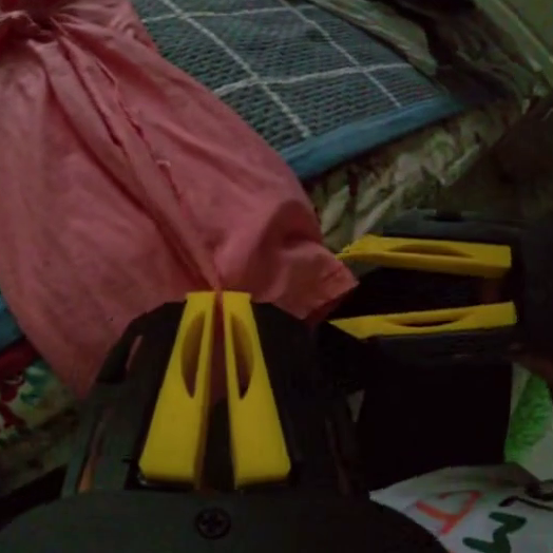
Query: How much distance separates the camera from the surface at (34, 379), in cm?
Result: ~14 cm.
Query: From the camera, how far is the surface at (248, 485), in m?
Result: ~0.06 m.
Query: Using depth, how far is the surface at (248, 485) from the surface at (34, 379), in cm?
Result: ~17 cm.
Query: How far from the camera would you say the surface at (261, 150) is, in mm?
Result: ~204 mm.
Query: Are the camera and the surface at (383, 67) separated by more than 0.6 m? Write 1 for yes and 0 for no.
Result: 0
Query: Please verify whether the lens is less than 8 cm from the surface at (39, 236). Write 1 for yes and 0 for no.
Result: 0
